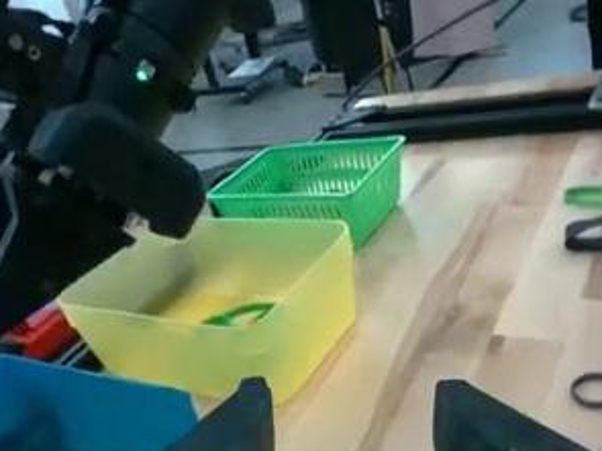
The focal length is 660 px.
Question: width of the yellow basket, in mm?
Answer: approximately 197 millimeters

Question: Work out how far the yellow basket is from the camera's viewpoint. Answer in mm.
Answer: approximately 547 millimeters

